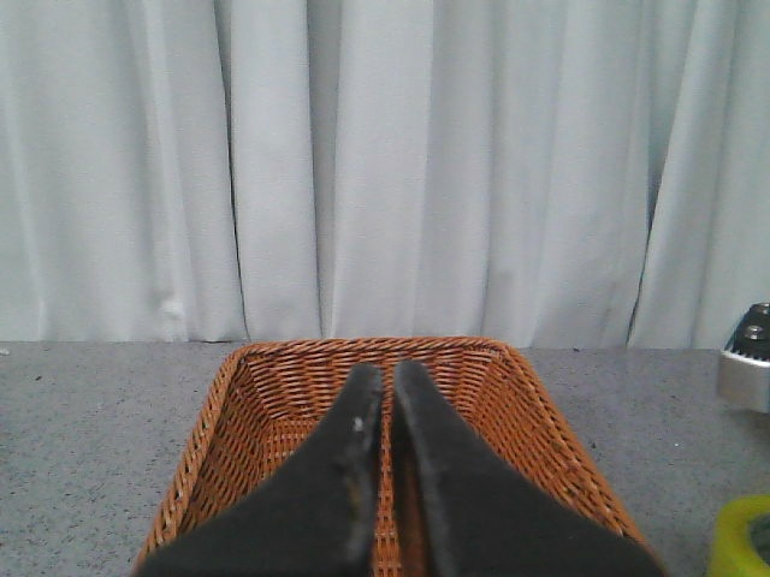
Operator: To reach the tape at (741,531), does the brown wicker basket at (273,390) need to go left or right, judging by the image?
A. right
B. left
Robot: A. right
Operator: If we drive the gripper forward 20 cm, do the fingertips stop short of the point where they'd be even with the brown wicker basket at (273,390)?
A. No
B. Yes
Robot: B. Yes
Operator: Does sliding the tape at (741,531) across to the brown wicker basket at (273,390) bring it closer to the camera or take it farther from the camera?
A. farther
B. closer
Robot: A. farther
